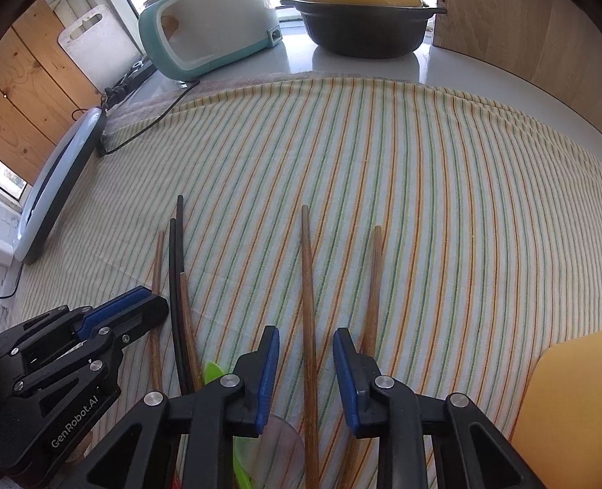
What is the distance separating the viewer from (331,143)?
0.174 m

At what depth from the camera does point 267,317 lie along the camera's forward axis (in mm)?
132

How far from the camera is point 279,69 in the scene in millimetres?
241

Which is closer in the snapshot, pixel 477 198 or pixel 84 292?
pixel 477 198

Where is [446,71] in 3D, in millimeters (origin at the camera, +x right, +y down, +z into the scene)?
(168, -208, 209)

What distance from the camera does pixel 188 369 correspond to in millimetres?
120

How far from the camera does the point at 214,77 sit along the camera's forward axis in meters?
0.261

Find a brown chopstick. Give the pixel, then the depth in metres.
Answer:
(309, 302), 0.129 metres

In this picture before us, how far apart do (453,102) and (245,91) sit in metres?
0.200

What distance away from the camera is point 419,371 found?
4.29 inches

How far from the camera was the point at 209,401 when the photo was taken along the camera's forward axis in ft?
0.198

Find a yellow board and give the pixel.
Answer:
(580, 417)

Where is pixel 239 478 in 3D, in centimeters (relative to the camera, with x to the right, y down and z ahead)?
(-3.4, 12.6, 9.0)

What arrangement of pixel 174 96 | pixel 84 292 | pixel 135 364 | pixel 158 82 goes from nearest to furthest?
pixel 135 364 → pixel 84 292 → pixel 174 96 → pixel 158 82

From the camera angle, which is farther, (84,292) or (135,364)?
(84,292)

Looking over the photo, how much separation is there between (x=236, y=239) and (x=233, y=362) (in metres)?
0.074

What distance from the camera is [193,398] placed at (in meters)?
0.063

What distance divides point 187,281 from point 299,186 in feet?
0.308

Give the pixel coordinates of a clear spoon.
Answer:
[280,445]

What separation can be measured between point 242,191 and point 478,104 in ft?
0.779
